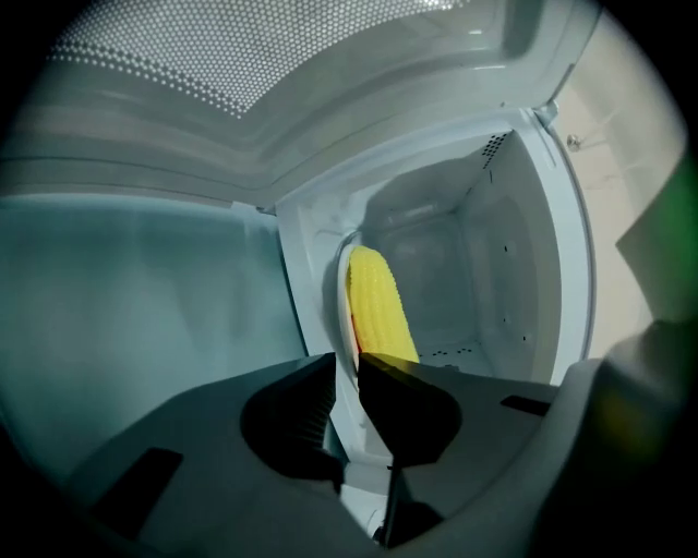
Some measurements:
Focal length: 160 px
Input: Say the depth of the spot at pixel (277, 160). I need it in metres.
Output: About 0.092 metres
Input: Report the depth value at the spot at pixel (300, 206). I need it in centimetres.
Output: About 13.6 centimetres
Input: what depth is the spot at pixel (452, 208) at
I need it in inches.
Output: About 10.2 inches
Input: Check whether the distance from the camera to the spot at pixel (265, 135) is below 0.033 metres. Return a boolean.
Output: False
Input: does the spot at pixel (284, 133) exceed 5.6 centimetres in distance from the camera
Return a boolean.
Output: True
